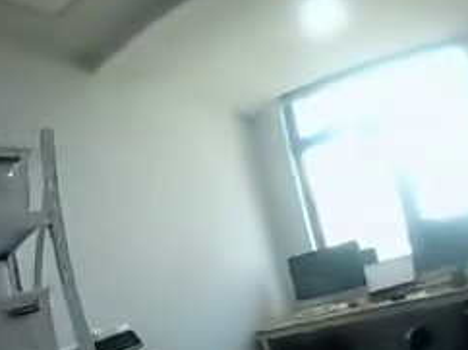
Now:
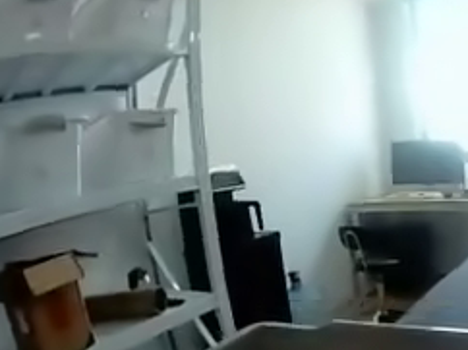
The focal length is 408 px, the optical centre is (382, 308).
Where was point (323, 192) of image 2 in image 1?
[226, 329]
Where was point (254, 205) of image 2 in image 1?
out of view
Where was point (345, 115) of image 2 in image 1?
[236, 240]
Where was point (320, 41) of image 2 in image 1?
[199, 167]
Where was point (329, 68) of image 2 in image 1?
[212, 194]
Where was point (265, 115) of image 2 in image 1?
[154, 259]
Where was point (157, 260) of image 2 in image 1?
out of view
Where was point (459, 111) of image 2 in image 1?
[350, 211]
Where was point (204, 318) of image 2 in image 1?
out of view
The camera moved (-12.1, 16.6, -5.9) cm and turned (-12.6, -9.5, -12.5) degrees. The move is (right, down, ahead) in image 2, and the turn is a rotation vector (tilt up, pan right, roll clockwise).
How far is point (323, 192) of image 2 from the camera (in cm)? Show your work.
In image 1: (226, 329)
Lens distortion: too large to triangulate
Depth ≈ 262.7 cm
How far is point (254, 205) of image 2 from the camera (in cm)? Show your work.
In image 1: out of view, so can't triangulate
Depth ≈ 177.3 cm
